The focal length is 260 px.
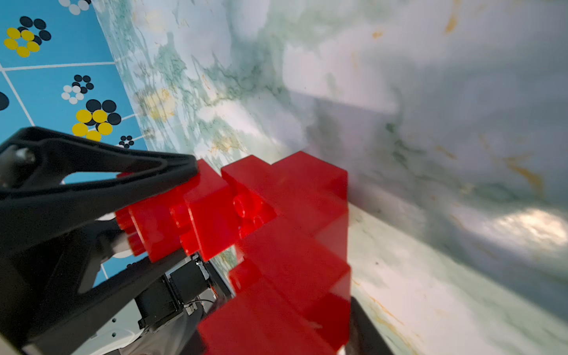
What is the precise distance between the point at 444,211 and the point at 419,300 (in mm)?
43

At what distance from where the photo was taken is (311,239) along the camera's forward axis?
0.272 feet

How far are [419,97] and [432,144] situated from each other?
0.55 inches

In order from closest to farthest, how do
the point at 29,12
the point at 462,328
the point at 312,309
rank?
the point at 312,309 < the point at 462,328 < the point at 29,12

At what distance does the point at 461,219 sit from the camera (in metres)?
0.08

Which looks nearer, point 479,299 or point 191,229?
point 479,299

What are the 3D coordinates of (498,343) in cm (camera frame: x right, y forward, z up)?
(7.0, 9.1, -5.1)

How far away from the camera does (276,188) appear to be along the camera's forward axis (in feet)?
0.34

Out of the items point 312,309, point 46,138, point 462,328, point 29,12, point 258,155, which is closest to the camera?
point 312,309

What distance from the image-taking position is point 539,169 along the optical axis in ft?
0.21

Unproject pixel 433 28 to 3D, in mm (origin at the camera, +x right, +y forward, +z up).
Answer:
(39, 67, 36)

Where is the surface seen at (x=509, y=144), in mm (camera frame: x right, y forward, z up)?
(55, 66, 8)

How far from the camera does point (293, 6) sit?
99 mm

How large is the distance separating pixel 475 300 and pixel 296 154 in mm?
83

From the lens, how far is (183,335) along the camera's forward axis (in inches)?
45.58

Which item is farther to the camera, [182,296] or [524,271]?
[182,296]

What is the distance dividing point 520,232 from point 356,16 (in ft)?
0.24

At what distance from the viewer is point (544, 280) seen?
72 millimetres

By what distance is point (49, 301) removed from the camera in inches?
4.45

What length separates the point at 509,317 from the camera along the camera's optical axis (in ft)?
0.28

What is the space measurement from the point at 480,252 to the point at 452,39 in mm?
59

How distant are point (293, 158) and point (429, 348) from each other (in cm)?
9.5

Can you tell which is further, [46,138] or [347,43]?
[46,138]
